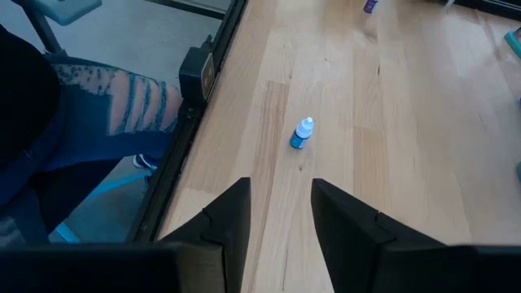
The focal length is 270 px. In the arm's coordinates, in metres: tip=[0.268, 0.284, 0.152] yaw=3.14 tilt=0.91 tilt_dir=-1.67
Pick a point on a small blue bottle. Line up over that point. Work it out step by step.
Small blue bottle: at (302, 132)
Spot straight below the gripper: (248, 255)
Offset right in the picture ≈ 0.054 m
Offset up in the picture ≈ 0.124 m
Picture right, in the arm's axes = (cos(yaw), sin(yaw)) = (cos(3.14), sin(3.14)) = (-1.000, 0.002)
Picture up, in the arm's axes = (-sin(yaw), cos(yaw)) = (-0.002, -1.000)
Move = offset right × picture right + offset up × picture up = 0.054 × (-1.000, 0.002) + 0.124 × (-0.002, -1.000) = (-0.054, -0.124) m
New position = tip + move = (0.268, 0.284) + (-0.054, -0.124) = (0.214, 0.160) m
Distance to move = √((-0.054)² + (-0.124)²) = 0.135 m
Lined up to begin with (within 0.02 m)? 0.135 ≥ 0.02, so no
